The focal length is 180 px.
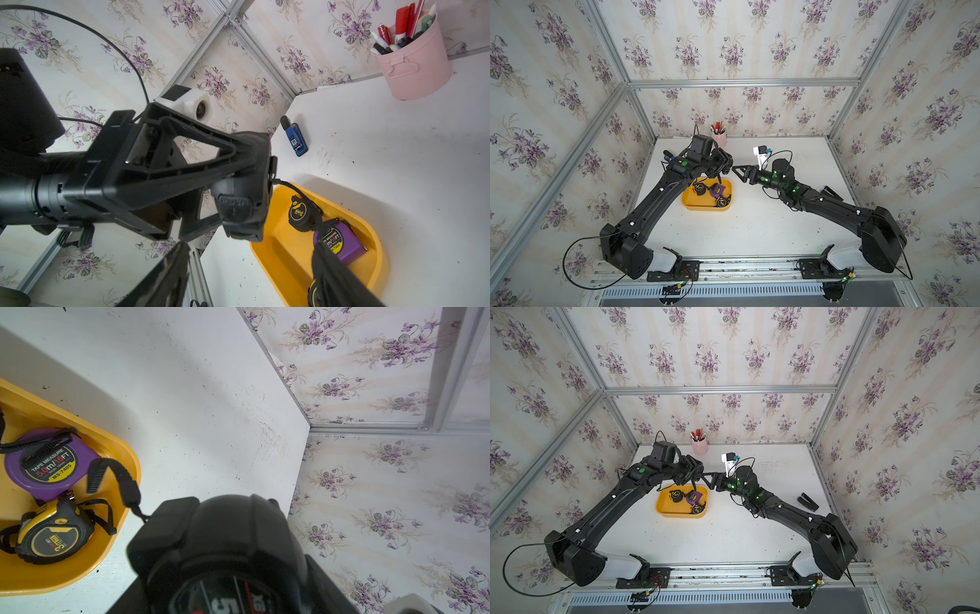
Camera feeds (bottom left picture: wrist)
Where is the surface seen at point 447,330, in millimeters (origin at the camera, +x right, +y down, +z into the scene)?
(410, -247, 394)

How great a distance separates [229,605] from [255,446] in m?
0.48

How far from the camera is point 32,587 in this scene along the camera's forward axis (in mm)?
173

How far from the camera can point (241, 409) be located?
465mm

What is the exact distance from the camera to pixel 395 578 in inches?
23.17

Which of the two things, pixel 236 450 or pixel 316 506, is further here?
pixel 316 506

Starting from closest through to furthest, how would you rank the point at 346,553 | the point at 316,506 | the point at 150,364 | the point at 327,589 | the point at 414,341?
1. the point at 327,589
2. the point at 150,364
3. the point at 414,341
4. the point at 346,553
5. the point at 316,506

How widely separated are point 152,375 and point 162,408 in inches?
2.02

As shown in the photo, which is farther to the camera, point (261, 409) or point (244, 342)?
point (261, 409)

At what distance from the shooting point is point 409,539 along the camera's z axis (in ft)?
1.97

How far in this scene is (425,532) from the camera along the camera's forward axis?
0.58 meters

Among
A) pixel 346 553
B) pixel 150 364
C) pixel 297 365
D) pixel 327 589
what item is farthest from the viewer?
pixel 346 553

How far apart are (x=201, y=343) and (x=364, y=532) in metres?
0.74

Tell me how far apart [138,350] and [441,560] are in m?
0.88

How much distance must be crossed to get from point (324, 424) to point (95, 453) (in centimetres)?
82.8

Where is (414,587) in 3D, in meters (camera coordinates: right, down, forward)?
(0.489, 0.342, 0.561)

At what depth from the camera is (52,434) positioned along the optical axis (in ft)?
0.61

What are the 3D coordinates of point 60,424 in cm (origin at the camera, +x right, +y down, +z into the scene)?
(-21.1, -3.8, 20.1)

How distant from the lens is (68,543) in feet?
0.68

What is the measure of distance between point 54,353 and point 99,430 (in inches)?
4.31

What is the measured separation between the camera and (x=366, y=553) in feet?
2.12

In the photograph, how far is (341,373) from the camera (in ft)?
1.87
